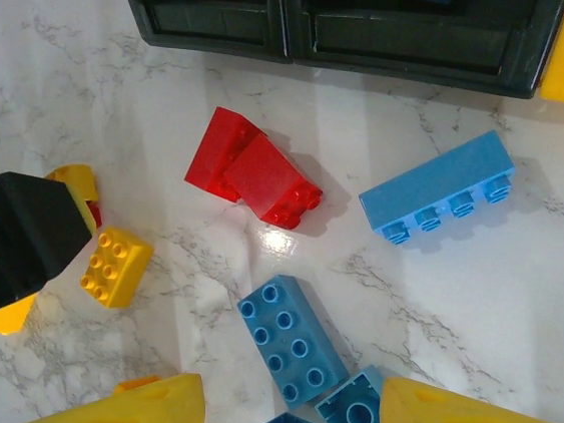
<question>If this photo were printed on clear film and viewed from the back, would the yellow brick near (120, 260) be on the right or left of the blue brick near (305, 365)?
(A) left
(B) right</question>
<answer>B</answer>
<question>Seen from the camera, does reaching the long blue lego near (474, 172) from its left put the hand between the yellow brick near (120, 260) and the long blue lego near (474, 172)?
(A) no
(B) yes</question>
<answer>B</answer>
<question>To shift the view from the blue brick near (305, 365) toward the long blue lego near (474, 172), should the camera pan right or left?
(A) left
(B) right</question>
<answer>B</answer>
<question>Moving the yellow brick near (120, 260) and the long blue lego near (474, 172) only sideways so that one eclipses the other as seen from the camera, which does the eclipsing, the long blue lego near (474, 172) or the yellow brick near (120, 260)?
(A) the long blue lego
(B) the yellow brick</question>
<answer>A</answer>
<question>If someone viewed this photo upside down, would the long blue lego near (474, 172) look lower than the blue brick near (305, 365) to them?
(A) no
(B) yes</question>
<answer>B</answer>
